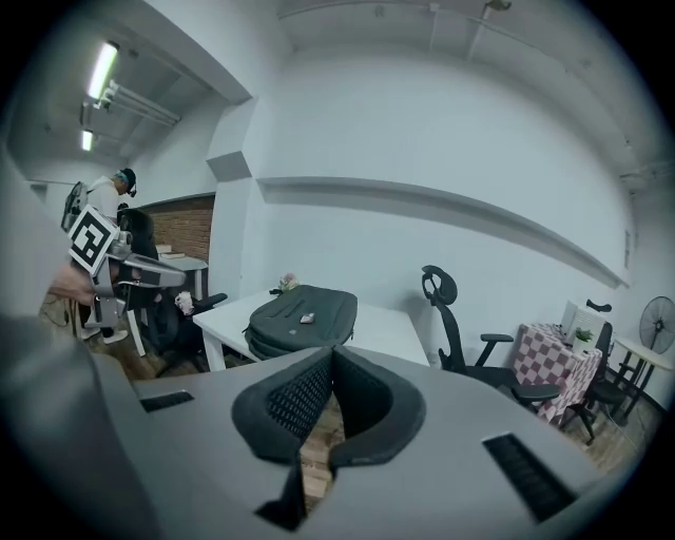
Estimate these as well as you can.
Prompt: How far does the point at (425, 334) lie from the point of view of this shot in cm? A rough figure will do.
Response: 111cm

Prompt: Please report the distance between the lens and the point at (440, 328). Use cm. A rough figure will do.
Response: 108cm

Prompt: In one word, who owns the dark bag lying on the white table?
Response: Unknown

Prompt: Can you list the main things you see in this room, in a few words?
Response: Tables, office chairs, bags, a fan, a checkered cloth, a person, a gripper.

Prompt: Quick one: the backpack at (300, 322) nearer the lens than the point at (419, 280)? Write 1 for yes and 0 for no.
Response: 1

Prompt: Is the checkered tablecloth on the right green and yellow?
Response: No, it's reddish and white.

